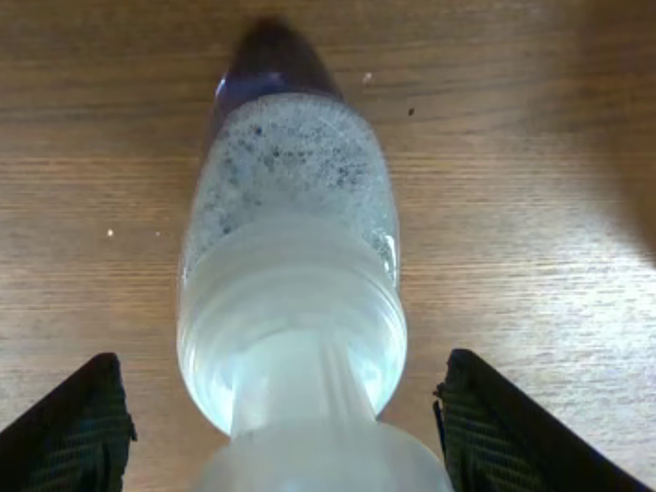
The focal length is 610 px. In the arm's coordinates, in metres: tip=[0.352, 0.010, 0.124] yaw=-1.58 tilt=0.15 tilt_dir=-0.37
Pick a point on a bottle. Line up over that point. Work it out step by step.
Bottle: at (290, 320)
Where the gripper would land: (268, 146)
Error right in the picture ≈ 0.001 m
Error up in the picture ≈ 0.014 m (as if seen from straight overhead; perspective puts the point's pixel below the landing spot)
Picture right, in the arm's axes = (cos(yaw), sin(yaw)) = (cos(-1.58), sin(-1.58)) = (-0.009, -1.000)
Picture up, in the arm's axes = (-sin(yaw), cos(yaw)) = (1.000, -0.009)
Move = error right × picture right + error up × picture up = 0.001 × (-0.009, -1.000) + 0.014 × (1.000, -0.009) = (0.014, -0.001) m
Goal = tip + move = (0.352, 0.010) + (0.014, -0.001) = (0.366, 0.009) m
Length of the move = √(0.014² + (-0.001)²) = 0.014 m
Lined up before the move (within 0.02 m)? 0.014 < 0.02, so yes
